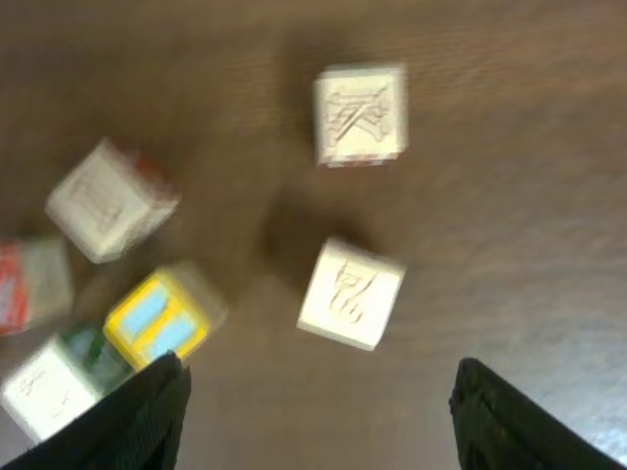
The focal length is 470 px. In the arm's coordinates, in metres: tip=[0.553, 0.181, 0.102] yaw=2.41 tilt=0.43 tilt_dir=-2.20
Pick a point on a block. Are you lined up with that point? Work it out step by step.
Block: at (357, 278)
Spot straight below the gripper: (326, 306)
Offset right in the picture ≈ 0.011 m
Offset up in the picture ≈ 0.010 m
Picture right, in the arm's axes = (cos(yaw), sin(yaw)) = (cos(2.41), sin(2.41)) = (-0.744, 0.668)
Picture up, in the arm's axes = (-sin(yaw), cos(yaw)) = (-0.668, -0.744)
Move = offset right × picture right + offset up × picture up = 0.011 × (-0.744, 0.668) + 0.010 × (-0.668, -0.744) = (-0.015, 0.000) m
Goal = tip + move = (0.553, 0.181) + (-0.015, 0.000) = (0.538, 0.181) m
Length of the move = √((-0.015)² + 0.000²) = 0.015 m
Lined up (within 0.02 m)? 0.015 < 0.02, so yes
